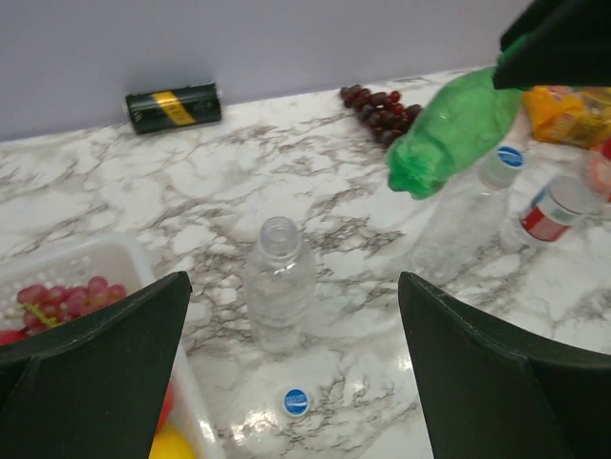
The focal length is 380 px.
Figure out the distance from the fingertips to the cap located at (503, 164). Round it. 26 cm.
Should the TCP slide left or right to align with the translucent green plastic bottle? Right.
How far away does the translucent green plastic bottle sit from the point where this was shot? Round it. 27 cm.
